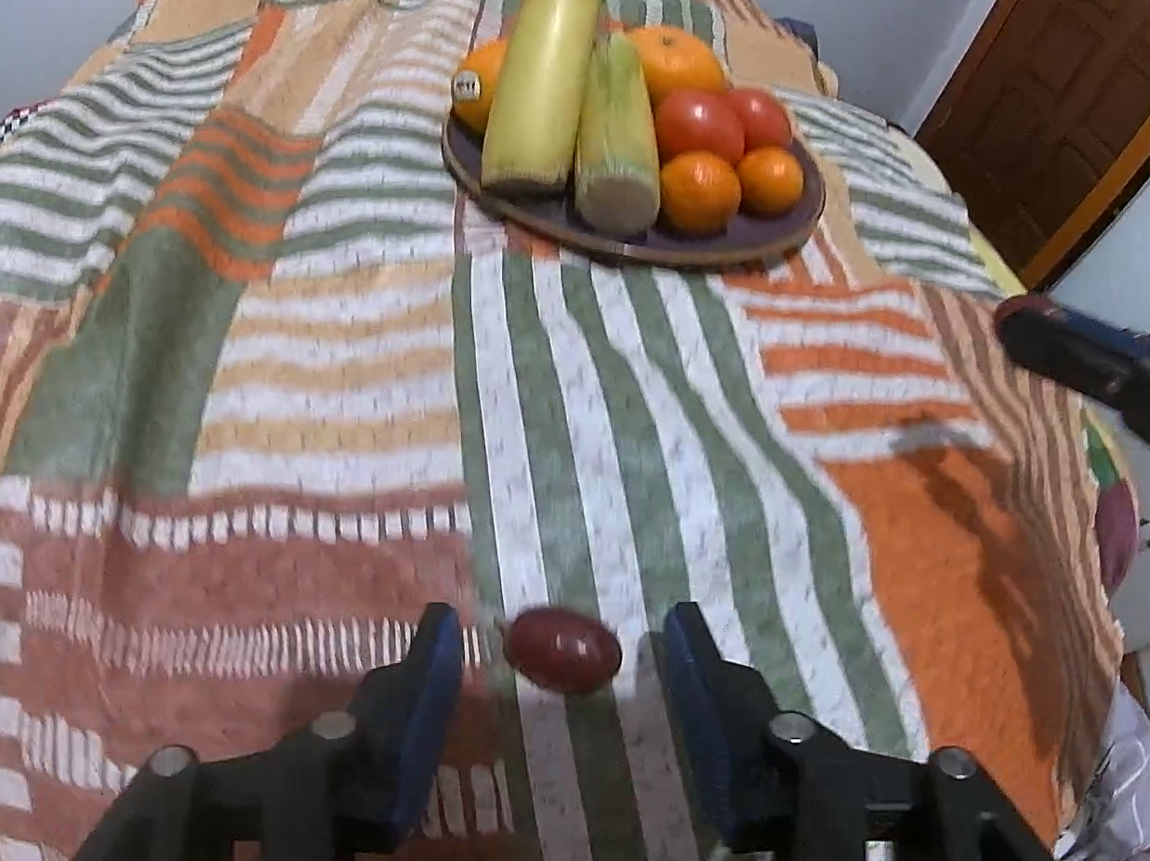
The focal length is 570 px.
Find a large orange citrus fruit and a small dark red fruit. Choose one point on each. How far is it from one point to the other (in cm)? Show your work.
Large orange citrus fruit: pixel (701, 186), depth ≈ 20.7 cm
Small dark red fruit: pixel (566, 651), depth ≈ 12.2 cm
Gap across the image ≈ 16.5 cm
Depth gap = 20.7 - 12.2 = 8.5 cm
Straight-line distance = sqrt(gap across the image^2 + depth gap^2) = sqrt(16.5^2 + 8.5^2) = 18.6 cm
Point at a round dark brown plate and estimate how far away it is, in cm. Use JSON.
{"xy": [747, 240], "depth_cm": 22.6}
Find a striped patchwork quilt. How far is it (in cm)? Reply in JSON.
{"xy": [210, 391], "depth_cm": 15.5}
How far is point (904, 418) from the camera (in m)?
0.19
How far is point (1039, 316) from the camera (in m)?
0.11
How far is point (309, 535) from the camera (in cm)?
13.7
